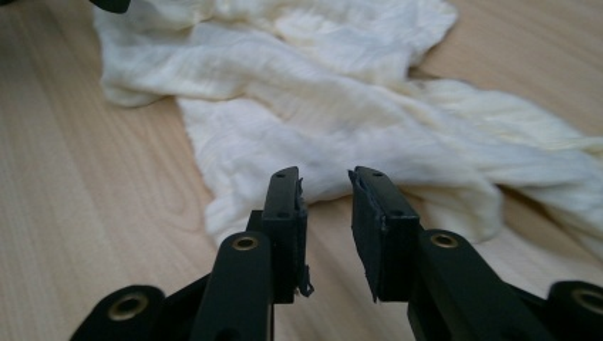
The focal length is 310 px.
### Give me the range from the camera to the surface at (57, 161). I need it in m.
0.171

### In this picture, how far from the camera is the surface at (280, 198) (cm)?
8.1

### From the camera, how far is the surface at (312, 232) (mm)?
138

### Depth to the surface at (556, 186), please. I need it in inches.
4.7

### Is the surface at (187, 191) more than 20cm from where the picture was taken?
No.

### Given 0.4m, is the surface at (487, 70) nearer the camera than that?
Yes.

